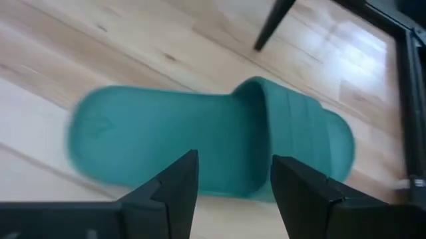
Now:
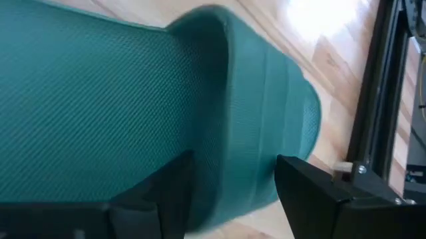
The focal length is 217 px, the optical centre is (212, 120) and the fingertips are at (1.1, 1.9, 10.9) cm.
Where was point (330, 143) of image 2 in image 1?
[382, 166]
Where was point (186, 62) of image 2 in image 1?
[242, 111]
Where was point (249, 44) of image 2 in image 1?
[276, 92]
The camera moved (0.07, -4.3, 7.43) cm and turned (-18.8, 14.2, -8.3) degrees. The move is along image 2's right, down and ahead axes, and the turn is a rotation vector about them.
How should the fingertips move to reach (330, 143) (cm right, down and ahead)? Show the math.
Same point in image 1: (382, 166)
Lens distortion: small
Without the rotation = (382, 166) rotated by (18.8, -14.2, 8.3) degrees = (303, 109)
Shift in y = 109 - 143 = -34 px
Pixels from centre = 109 - 120 = -11 px
Depth = (focal length * move down - pixels from centre * move ahead) / shift = (217 * (-4.3) - (-11) * 7.43) / (-34) = (-933.1 - (-81.73)) / (-34) = -851.37 / (-34) = 25.0 cm
Right of the camera = (x - centre x) * depth / focal length = (330 - 212) * 25.0 / 217 = 13.6 cm
Down from the camera = (y - centre y) * depth / focal length = (143 - 120) * 25.0 / 217 = 2.6 cm
From the fingertips = (right, down, depth) - fingertips = (13.6, 2.6, 25.0) - (1.1, 1.9, 10.9) = (12.5, 0.7, 14.1) cm
Would closing now pinch that exact spot? no
